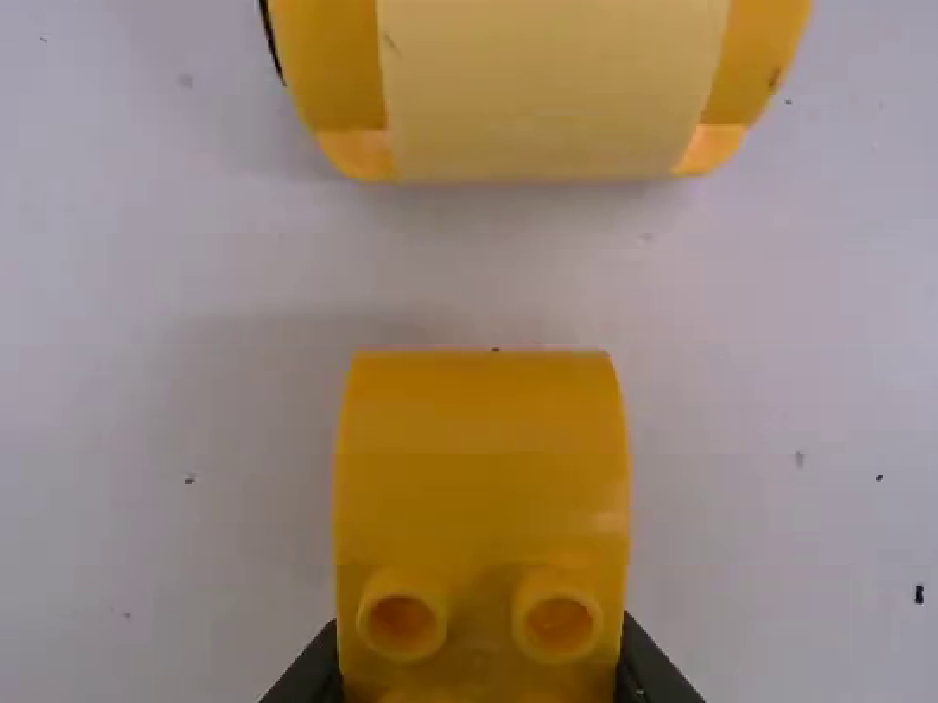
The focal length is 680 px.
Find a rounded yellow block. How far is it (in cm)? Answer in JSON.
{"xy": [417, 80], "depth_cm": 6.7}
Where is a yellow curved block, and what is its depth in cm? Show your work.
Location: (482, 463)
Edge pixels: (337, 576), (624, 576)
Apparent size = 624 - 337 = 287 px
Physical size ≈ 3.3 cm
Distance from the camera = focal length * physical size / apparent size = 680 * 3.3 / 287 = 7.8 cm
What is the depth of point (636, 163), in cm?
8.0
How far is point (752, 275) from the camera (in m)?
0.104
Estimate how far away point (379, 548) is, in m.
0.076
